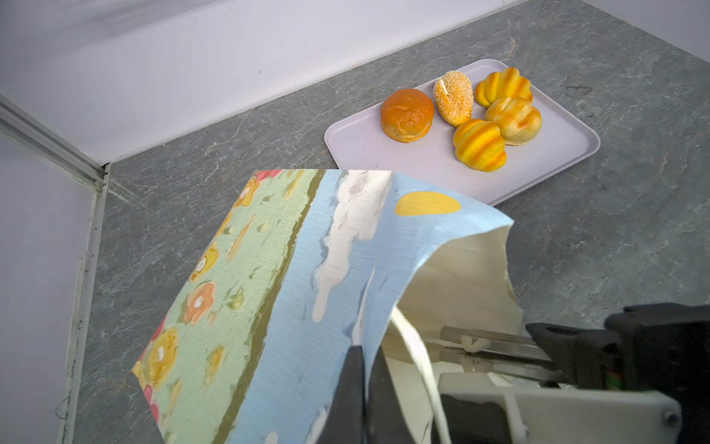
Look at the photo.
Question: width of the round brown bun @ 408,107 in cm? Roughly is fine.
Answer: Something like 9 cm.

